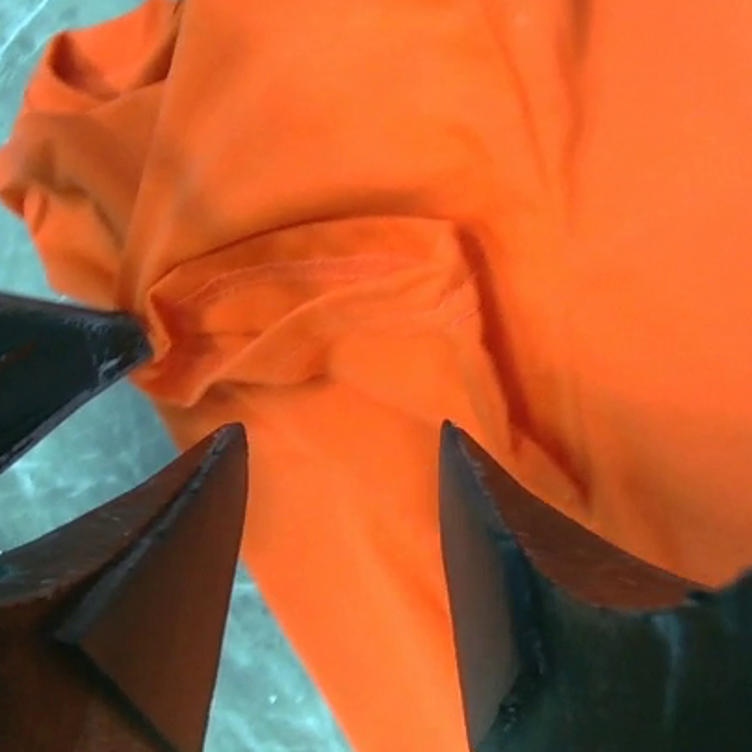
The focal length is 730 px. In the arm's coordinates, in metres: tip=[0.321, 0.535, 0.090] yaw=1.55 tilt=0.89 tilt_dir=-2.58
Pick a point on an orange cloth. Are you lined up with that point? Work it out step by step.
Orange cloth: pixel (563, 182)
Spot straight below the gripper: (468, 390)
Gap right in the picture ≈ 0.022 m
Gap up in the picture ≈ 0.053 m
Picture right, in the arm's axes = (cos(yaw), sin(yaw)) = (cos(1.55), sin(1.55)) = (0.021, 1.000)
Picture up, in the arm's axes = (-sin(yaw), cos(yaw)) = (-1.000, 0.021)
Move = gap right · picture right + gap up · picture up = 0.022 · (0.021, 1.000) + 0.053 · (-1.000, 0.021) = (-0.053, 0.023) m
Goal = tip + move = (0.321, 0.535) + (-0.053, 0.023) = (0.268, 0.558) m
Distance to move = √((-0.053)² + 0.023²) = 0.058 m
Lined up (within 0.02 m)? 0.058 ≥ 0.02, so no
